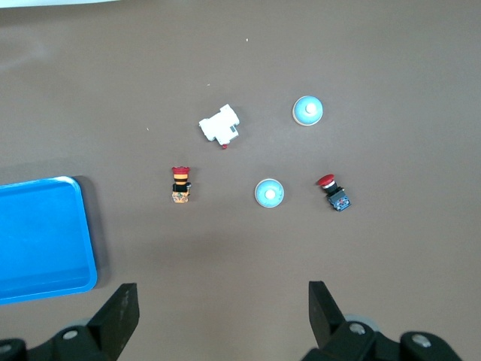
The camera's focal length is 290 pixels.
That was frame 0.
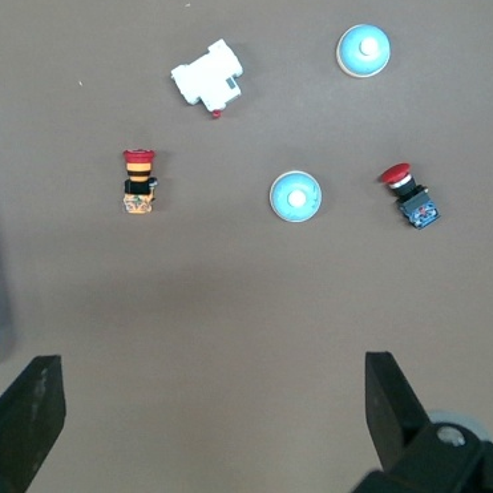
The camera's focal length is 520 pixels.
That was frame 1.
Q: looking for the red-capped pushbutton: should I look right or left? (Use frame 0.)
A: Right
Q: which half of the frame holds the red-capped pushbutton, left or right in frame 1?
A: Right
